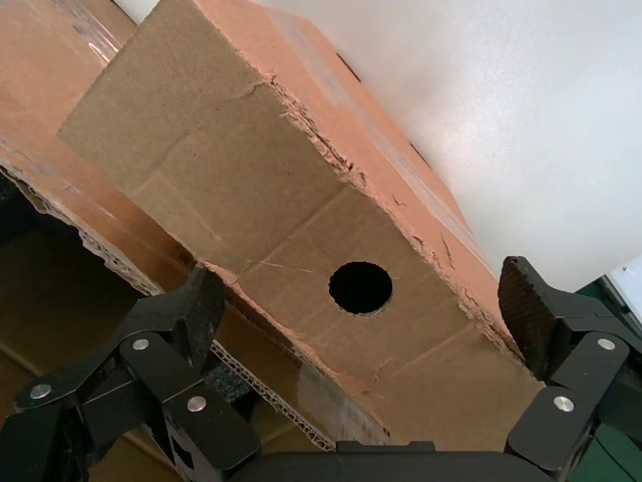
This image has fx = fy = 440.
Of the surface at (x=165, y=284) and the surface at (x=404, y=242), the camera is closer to the surface at (x=404, y=242).
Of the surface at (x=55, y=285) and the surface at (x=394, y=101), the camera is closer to the surface at (x=394, y=101).
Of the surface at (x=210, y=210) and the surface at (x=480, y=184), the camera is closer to the surface at (x=210, y=210).
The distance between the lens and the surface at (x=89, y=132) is 117 millimetres.
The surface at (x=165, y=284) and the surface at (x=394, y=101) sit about 228 millimetres from each other.
